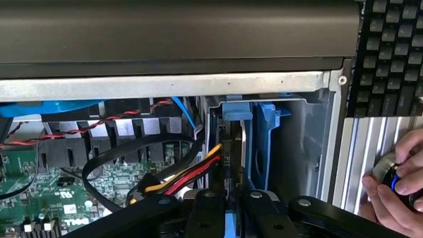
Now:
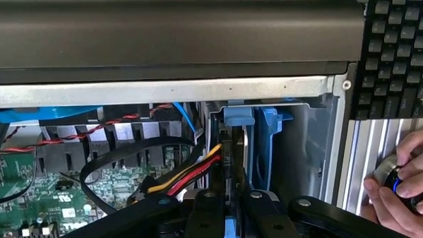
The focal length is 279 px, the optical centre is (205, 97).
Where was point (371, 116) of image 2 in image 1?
[369, 114]
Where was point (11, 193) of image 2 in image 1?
[13, 189]
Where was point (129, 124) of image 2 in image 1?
[130, 120]
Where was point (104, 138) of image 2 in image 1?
[105, 134]
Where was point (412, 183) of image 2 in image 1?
[410, 180]
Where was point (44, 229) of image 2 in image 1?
[45, 224]
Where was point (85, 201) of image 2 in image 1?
[86, 197]
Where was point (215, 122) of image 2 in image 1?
[214, 118]
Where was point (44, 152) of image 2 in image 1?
[46, 147]
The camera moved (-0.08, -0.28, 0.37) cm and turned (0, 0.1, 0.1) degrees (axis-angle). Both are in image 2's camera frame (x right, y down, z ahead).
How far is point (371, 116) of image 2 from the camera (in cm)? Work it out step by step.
In image 1: (369, 114)
Lens distortion: small
With the camera's turn undone = (369, 114) rotated by (0, -0.1, -0.1) degrees = (368, 114)
Disparity in x = 368 - 371 = -3 px, too small to triangulate
Depth by eye ≈ 31.4 cm
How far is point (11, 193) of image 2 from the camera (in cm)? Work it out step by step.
In image 1: (13, 189)
Lens distortion: small
With the camera's turn undone = (13, 189) rotated by (0, -0.1, -0.1) degrees = (12, 189)
Disparity in y = 189 - 193 = -4 px, too small to triangulate
Depth by eye ≈ 30.4 cm
